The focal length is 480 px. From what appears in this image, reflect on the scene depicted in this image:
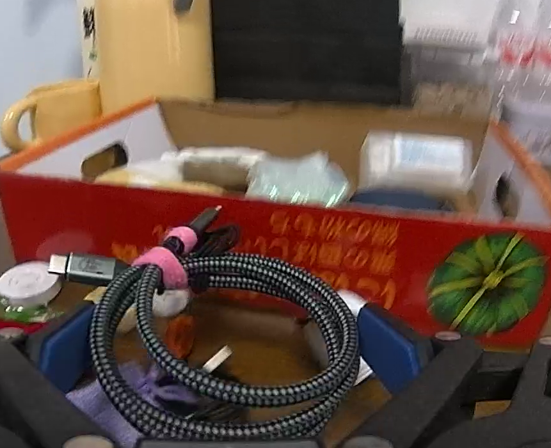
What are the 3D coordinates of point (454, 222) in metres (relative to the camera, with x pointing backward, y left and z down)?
(-0.203, -0.080, 0.000)

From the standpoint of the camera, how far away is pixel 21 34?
2.657 feet

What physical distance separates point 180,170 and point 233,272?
0.689 ft

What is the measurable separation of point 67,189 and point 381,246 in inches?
6.69

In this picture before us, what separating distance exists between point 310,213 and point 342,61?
0.411 metres

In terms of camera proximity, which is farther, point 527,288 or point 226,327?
point 226,327

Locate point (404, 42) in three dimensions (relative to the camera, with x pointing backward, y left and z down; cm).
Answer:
(-50.4, -15.1, -20.5)

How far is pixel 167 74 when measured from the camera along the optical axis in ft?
1.633

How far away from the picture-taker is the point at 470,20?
600 mm

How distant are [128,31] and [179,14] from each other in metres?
0.059

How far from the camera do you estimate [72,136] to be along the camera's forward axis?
335 mm

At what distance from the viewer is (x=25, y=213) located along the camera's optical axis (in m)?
0.265

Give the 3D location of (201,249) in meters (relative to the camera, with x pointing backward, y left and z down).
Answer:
(-0.169, 0.026, 0.009)

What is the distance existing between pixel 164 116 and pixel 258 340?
0.300 meters

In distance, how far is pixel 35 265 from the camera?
0.276 m

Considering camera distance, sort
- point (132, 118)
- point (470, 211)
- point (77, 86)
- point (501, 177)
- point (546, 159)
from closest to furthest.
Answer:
1. point (501, 177)
2. point (470, 211)
3. point (132, 118)
4. point (546, 159)
5. point (77, 86)

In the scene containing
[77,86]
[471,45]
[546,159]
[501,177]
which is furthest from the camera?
[77,86]

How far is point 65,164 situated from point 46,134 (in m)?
0.242

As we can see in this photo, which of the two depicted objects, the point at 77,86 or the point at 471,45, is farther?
the point at 77,86

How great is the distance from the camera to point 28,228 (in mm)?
272

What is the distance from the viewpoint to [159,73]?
49.4 cm

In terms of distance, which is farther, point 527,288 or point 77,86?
point 77,86

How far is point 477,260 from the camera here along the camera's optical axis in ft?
0.680
